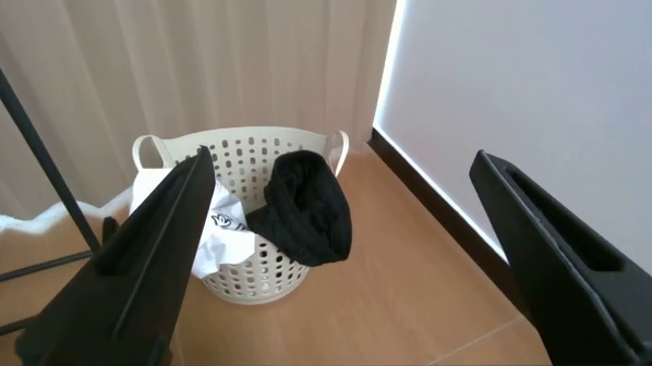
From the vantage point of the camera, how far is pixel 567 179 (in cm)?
76.2

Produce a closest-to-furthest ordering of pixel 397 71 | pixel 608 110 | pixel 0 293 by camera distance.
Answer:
pixel 608 110 < pixel 0 293 < pixel 397 71

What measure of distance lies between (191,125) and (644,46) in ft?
3.48

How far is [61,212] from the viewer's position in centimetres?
109.0

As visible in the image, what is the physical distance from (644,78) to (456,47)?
437mm

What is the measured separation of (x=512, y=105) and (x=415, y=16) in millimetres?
415

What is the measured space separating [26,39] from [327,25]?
74.1 cm

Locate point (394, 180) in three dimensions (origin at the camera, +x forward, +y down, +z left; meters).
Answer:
(1.329, -0.011, -0.254)

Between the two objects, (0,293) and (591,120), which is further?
(0,293)

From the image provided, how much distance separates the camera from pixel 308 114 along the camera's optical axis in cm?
125.2

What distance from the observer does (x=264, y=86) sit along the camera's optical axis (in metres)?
1.10

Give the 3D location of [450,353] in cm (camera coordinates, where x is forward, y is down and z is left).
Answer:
(86.5, 41.1, -30.1)

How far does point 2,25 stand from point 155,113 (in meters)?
0.36

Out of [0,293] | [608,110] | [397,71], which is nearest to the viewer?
[608,110]

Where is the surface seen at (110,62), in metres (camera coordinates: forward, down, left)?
(0.871, -0.301, 0.536)

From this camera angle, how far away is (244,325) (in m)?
0.87

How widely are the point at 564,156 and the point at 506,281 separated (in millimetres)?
394

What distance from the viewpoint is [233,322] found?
0.87 meters

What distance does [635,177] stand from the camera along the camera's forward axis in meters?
0.65

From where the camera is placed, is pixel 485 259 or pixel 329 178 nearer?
pixel 329 178

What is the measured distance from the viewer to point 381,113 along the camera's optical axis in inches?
53.97

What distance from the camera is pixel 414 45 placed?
3.580 ft
